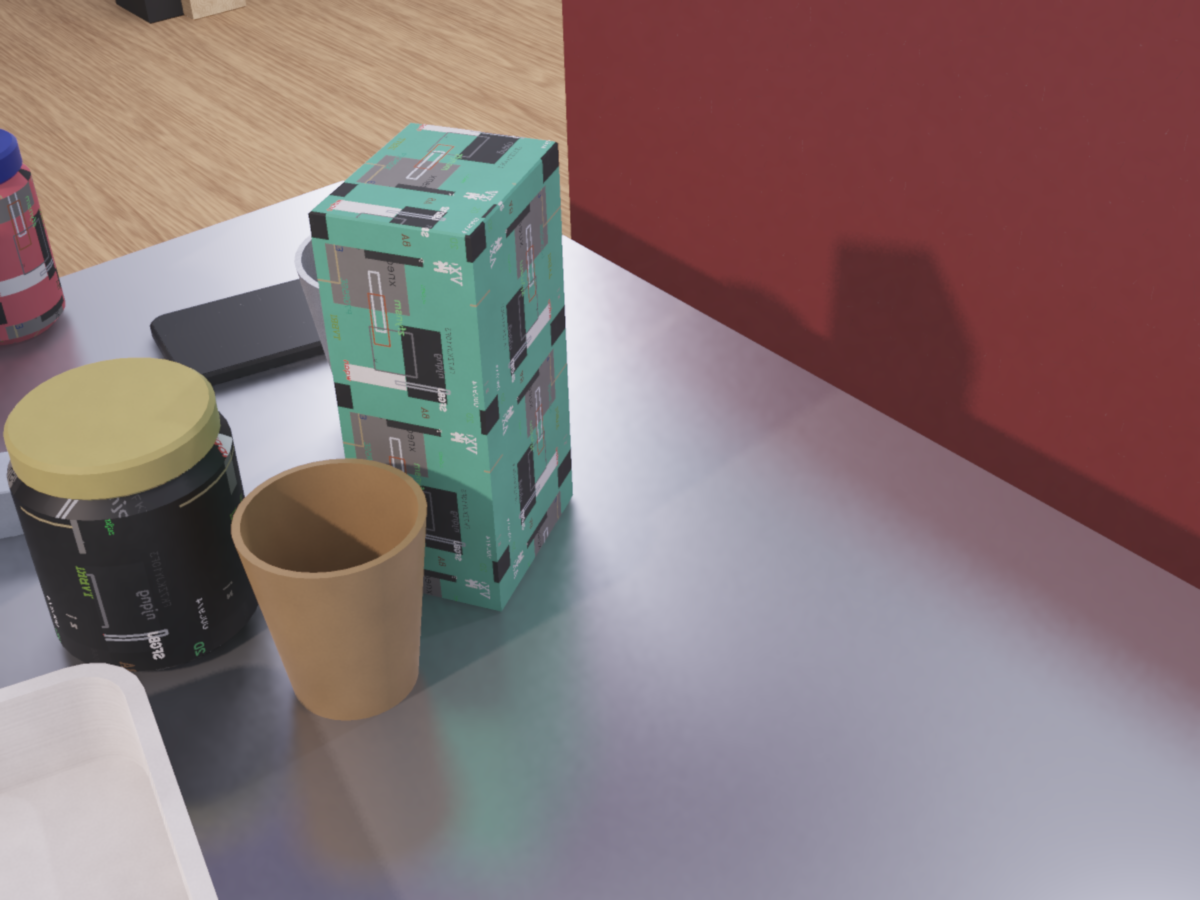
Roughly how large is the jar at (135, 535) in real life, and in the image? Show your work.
Real size ~ 12.3 cm
Edges: (100, 361), (163, 668)
Size in pixels = sqrt((163 - 100)**2 + (668 - 361)**2) = 313 px
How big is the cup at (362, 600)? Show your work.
Real size ~ 9.6 cm
Edges: (306, 463), (402, 699)
Size in pixels = sqrt((402 - 306)**2 + (699 - 463)**2) = 255 px
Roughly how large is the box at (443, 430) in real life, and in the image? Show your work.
Real size ~ 19.1 cm
Edges: (431, 125), (451, 599)
Size in pixels = sqrt((451 - 431)**2 + (599 - 125)**2) = 474 px
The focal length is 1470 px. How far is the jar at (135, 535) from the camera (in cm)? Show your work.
Depth = focal length * real size / size in pixels = 1470 * 12.3 / 313 = 57.8 cm
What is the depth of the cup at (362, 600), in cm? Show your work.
Depth = focal length * real size / size in pixels = 1470 * 9.6 / 255 = 55.3 cm
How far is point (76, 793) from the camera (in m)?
0.527
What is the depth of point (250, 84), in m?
2.753
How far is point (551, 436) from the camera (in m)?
0.624
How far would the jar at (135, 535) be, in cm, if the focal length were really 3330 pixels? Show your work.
Depth = focal length * real size / size in pixels = 3330 * 12.3 / 313 = 130.9 cm
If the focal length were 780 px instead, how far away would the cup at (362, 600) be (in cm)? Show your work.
Depth = focal length * real size / size in pixels = 780 * 9.6 / 255 = 29.4 cm
